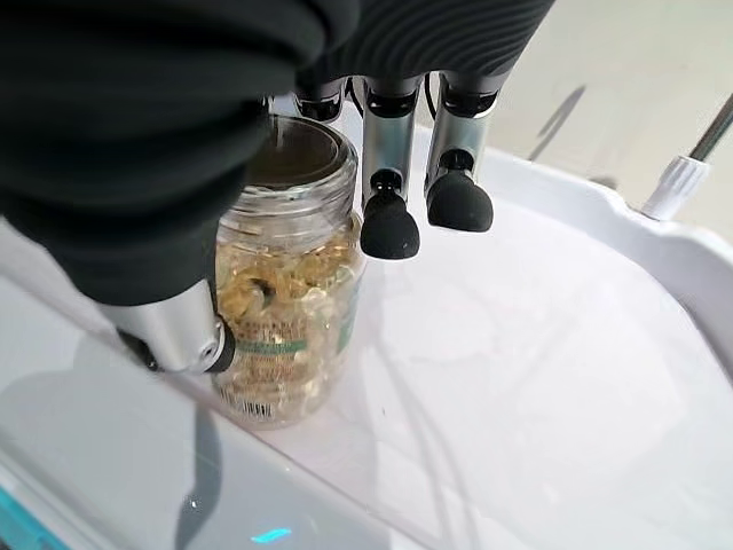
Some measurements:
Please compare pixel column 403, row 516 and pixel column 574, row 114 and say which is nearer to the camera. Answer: pixel column 403, row 516
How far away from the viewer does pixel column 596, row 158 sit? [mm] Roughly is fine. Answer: 568
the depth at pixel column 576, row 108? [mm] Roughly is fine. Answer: 550
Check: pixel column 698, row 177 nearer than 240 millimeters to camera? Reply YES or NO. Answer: NO
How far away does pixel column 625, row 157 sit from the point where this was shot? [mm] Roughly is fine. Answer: 547
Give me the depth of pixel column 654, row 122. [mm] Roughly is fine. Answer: 512
